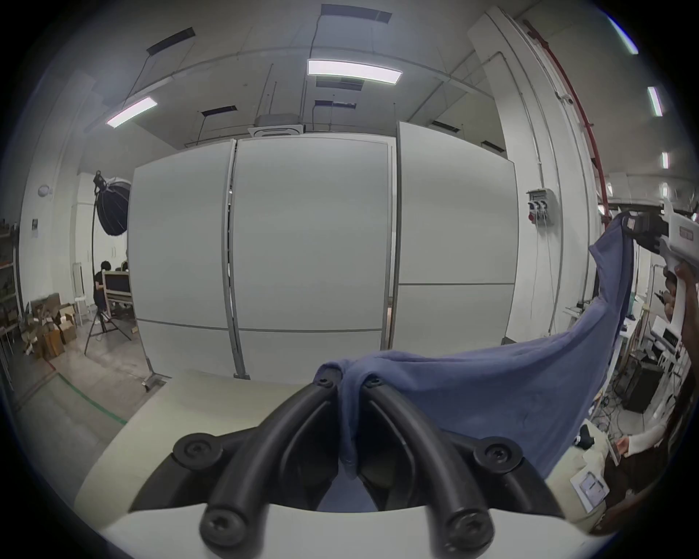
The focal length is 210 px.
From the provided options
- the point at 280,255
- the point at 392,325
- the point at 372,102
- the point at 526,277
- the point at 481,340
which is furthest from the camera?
the point at 372,102

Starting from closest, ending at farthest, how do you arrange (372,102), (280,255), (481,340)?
(280,255) < (481,340) < (372,102)

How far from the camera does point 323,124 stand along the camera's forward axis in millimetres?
5669

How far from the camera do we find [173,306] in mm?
1078

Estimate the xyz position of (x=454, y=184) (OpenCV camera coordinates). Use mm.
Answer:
(733, -671, 1225)

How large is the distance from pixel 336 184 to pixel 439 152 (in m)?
0.775

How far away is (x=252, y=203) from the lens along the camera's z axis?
108.2 centimetres

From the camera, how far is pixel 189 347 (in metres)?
1.135

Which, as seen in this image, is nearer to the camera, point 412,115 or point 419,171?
point 419,171

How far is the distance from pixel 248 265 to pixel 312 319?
50.8cm

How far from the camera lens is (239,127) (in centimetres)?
510.2

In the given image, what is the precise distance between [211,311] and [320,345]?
0.750m

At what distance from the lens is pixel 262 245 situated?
1.131 meters

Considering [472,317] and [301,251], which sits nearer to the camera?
[301,251]

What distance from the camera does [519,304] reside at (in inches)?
75.88

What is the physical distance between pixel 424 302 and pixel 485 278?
0.582m

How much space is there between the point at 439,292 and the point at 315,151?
3.967 ft

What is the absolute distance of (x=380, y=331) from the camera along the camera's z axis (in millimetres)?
1320

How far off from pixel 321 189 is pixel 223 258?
0.718 meters

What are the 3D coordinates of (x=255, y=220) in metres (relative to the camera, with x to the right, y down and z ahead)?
(-0.550, -0.350, 1.102)

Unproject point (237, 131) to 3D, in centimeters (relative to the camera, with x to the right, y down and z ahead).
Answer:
(-388.9, -518.5, 525.7)

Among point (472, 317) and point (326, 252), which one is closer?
point (326, 252)

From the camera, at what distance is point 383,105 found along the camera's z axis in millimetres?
4739
